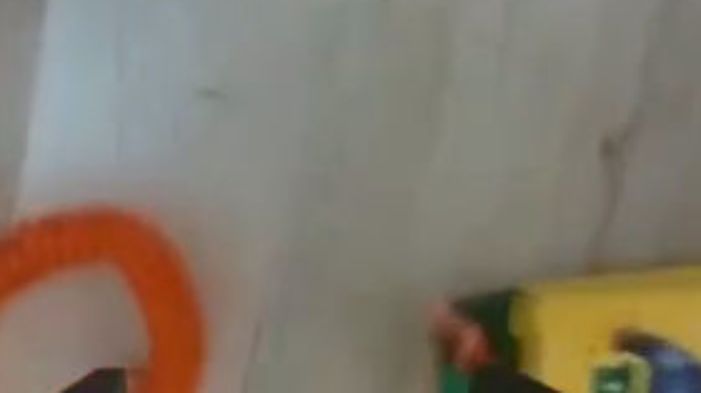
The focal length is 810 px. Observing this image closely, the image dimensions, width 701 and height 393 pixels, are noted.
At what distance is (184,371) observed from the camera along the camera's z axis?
0.13m

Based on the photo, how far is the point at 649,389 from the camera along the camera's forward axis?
13.7 cm

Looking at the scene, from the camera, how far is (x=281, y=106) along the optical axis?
13.4 cm

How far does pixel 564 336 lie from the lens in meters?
0.14

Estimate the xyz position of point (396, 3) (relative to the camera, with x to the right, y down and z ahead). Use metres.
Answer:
(0.007, -0.031, 0.135)

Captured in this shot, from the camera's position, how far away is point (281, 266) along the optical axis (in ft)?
0.45

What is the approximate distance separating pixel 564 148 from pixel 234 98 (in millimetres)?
55

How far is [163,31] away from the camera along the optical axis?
0.427ft

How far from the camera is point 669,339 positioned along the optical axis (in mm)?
137

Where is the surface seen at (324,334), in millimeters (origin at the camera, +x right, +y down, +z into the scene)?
(-5, 24, 139)

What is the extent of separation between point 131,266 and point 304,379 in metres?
0.04

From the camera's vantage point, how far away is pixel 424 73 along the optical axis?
136 millimetres

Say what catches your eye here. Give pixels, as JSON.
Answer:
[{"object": "orange coil band", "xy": [53, 331]}]

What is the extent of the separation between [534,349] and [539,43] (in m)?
0.05

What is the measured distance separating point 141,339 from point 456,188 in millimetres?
59
